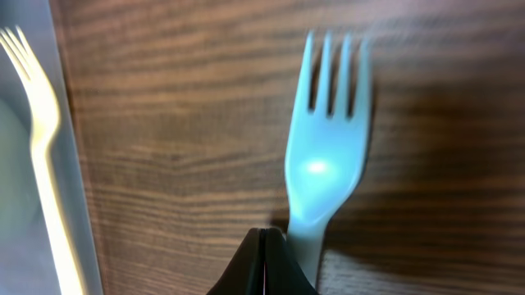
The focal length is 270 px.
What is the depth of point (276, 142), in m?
0.10
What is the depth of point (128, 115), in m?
0.13
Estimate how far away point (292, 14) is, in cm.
8.7
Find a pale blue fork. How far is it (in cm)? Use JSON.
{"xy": [325, 160], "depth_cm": 8.9}
